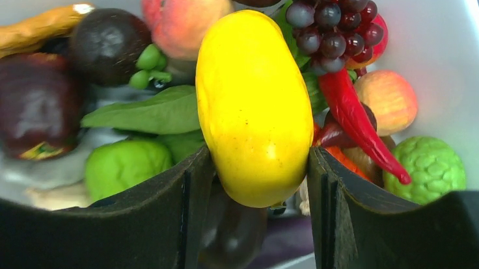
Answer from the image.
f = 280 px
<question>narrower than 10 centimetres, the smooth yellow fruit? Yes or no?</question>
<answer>yes</answer>
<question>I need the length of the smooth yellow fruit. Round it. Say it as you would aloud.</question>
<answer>ten centimetres</answer>
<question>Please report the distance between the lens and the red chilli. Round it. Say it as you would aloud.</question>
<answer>twenty-four centimetres</answer>
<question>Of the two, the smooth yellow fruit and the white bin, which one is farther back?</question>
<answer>the white bin</answer>
